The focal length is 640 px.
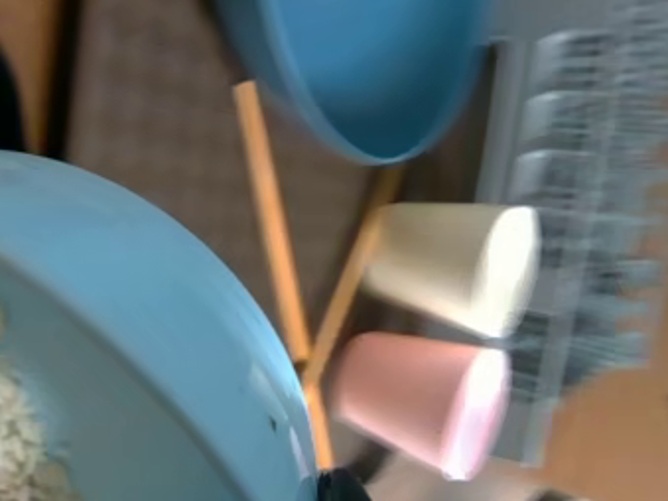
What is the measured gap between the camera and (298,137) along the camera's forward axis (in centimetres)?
32.2

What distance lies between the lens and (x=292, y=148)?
1.047 ft

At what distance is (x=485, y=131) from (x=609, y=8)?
107 millimetres

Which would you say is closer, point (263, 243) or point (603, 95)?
point (263, 243)

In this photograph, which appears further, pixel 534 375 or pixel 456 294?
pixel 534 375

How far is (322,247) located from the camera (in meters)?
0.356

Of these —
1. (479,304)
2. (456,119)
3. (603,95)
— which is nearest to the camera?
(479,304)

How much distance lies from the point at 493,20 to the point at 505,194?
12.2cm

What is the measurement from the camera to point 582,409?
102.3 centimetres

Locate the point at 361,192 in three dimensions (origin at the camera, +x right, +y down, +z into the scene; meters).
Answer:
(0.016, -0.034, 0.380)

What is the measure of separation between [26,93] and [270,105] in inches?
4.82

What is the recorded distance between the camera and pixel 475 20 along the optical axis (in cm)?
35.9

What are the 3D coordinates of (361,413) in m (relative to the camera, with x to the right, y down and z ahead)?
(0.016, 0.097, 0.381)

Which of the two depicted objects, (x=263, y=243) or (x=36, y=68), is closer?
(x=36, y=68)

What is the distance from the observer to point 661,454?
3.168ft

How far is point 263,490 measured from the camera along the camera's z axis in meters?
0.065

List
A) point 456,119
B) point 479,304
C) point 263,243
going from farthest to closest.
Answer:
1. point 456,119
2. point 479,304
3. point 263,243

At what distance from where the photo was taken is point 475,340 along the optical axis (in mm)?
466

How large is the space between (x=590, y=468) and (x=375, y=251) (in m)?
0.818

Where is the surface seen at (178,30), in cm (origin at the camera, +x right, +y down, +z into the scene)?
(-6.0, -8.5, 24.7)

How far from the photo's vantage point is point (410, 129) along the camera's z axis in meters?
0.330

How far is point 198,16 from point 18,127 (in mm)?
116

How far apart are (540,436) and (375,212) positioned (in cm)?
20.0
